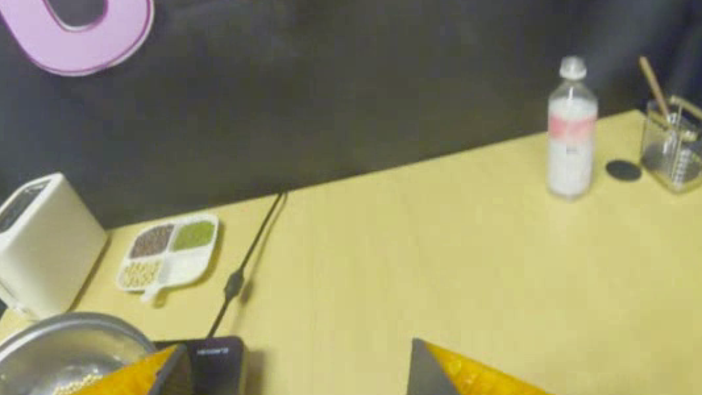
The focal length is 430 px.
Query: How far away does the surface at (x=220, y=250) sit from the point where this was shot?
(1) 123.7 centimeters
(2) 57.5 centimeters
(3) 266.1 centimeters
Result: 2
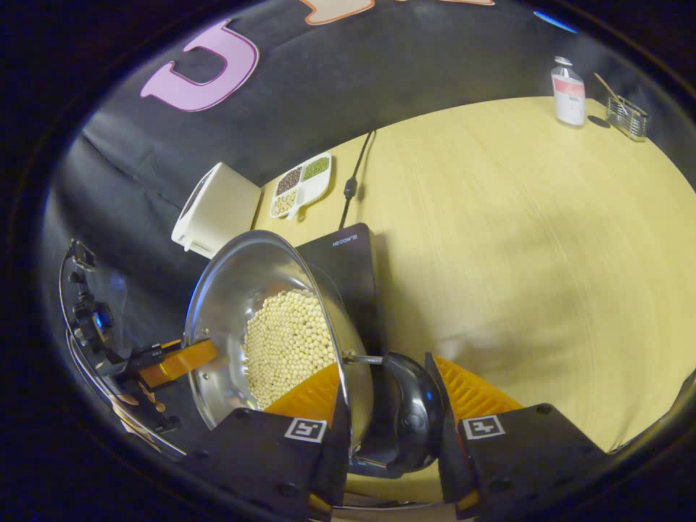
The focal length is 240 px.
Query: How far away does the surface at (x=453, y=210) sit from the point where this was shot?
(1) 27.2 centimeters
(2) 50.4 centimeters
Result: 1
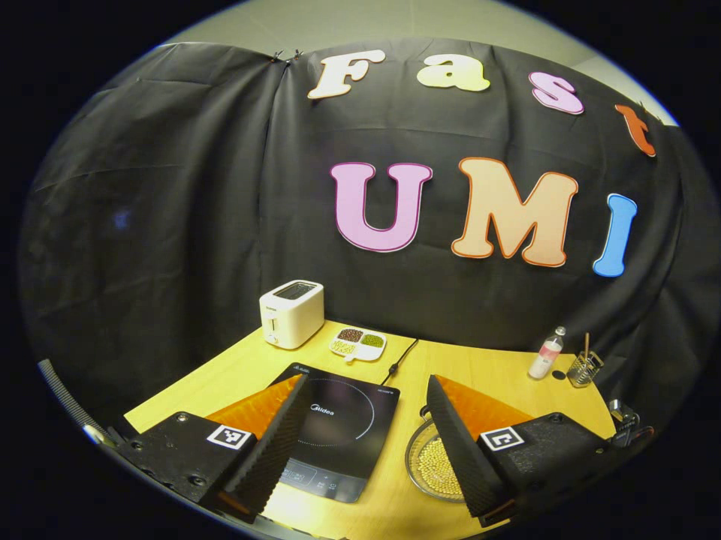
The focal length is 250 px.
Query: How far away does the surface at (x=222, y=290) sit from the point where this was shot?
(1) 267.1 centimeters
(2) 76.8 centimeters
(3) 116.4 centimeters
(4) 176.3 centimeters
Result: 2
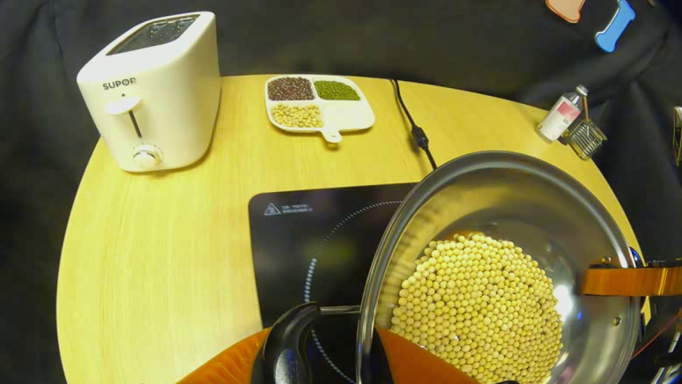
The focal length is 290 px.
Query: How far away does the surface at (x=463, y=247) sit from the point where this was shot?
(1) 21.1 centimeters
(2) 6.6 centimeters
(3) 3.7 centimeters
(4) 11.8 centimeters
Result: 1
